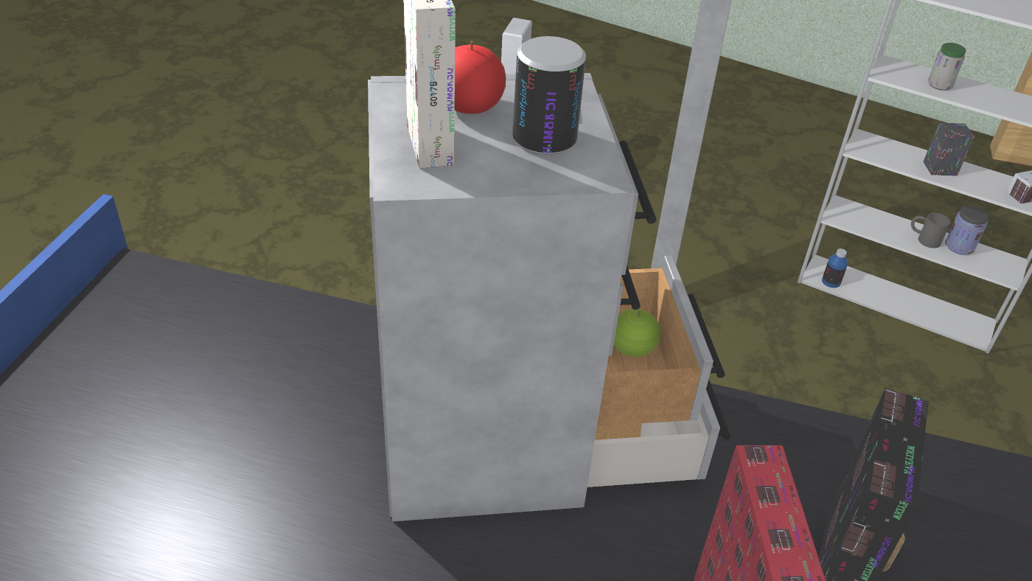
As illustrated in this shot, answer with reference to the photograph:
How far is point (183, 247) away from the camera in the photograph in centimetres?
310.5

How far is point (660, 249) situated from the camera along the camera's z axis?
278.9 centimetres

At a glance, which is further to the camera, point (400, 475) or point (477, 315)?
point (400, 475)

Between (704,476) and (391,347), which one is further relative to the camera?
(704,476)

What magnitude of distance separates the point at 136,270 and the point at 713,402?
1.049 meters

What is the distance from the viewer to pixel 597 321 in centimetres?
113.2

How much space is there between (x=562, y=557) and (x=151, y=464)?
617mm

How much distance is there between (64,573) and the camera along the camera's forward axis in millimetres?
1258

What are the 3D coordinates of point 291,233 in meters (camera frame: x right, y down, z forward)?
(-0.754, -0.192, 3.189)

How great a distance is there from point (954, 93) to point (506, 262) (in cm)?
201.7

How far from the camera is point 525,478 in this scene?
1.318 m

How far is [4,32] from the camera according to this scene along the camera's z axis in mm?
4146

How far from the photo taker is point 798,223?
337.5 cm

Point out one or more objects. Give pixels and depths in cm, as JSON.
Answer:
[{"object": "can", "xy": [548, 94], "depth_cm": 100.6}]

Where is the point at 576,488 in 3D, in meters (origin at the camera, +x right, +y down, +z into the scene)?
(0.086, 0.281, 1.347)

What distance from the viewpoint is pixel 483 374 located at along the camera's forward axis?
116.9 cm

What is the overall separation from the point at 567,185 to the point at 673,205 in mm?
1713

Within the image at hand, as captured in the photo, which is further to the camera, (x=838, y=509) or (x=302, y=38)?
(x=302, y=38)
